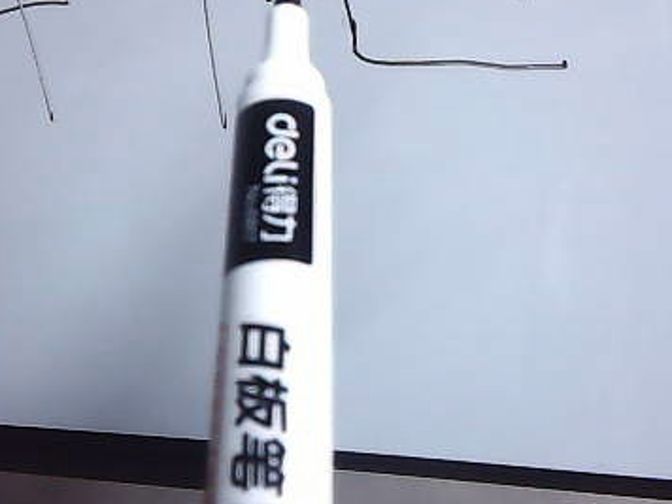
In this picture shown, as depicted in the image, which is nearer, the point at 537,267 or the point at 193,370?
the point at 537,267

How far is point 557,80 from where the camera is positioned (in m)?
0.367

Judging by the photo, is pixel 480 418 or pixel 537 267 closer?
pixel 537 267

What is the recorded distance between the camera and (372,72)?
38.7cm

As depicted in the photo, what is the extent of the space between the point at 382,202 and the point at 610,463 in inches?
8.22

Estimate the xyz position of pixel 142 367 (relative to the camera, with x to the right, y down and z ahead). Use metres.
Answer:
(-0.122, 0.073, 0.546)

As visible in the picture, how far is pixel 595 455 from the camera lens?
492mm

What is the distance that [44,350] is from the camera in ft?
1.839

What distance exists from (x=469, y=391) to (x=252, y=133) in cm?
39.1

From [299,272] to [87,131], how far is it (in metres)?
0.369

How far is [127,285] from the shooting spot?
507mm

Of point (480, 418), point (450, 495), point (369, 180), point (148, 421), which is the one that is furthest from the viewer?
point (450, 495)

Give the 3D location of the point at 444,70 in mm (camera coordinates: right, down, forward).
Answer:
(48, -80, 378)

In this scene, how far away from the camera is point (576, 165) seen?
1.274 feet

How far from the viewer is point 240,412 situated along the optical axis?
9.8 centimetres

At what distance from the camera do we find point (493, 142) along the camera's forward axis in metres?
0.392

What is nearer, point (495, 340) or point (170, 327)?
point (495, 340)

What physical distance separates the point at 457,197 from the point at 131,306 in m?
0.217

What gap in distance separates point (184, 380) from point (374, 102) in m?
0.239

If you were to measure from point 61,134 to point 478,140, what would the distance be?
0.718 feet

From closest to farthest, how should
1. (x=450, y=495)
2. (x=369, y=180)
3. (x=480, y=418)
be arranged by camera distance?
(x=369, y=180)
(x=480, y=418)
(x=450, y=495)

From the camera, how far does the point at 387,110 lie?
396 mm

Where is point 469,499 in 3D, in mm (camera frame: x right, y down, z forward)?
(216, 402, 1395)
